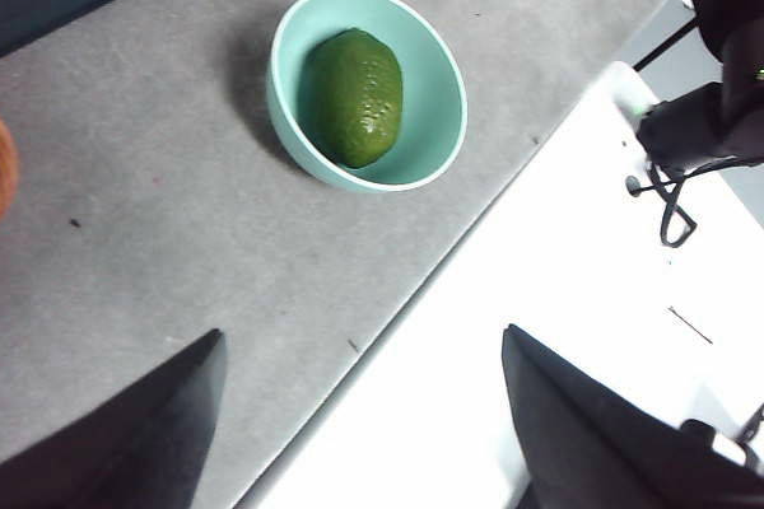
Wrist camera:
If I want the jaws centered on the bowl at pixel (434,98) vertically in the wrist view, how far up or down do I go, in centimeters?
-> 0.8 cm up.
Let me know the depth of the bowl at pixel (434,98).
A. 56.1 cm
B. 35.5 cm
-> B. 35.5 cm
Looking at the image, is the bowl at pixel (434,98) situated on the gripper's left or right?
A. right
B. left
-> A. right
